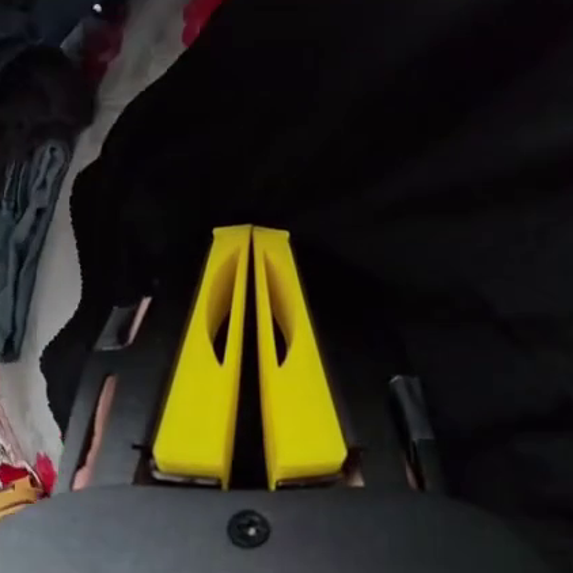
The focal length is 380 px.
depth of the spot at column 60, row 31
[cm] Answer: 23
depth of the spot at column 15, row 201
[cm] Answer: 32
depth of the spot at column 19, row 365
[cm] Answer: 42
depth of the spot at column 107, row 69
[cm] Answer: 28
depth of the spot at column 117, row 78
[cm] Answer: 27
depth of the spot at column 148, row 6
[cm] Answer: 24
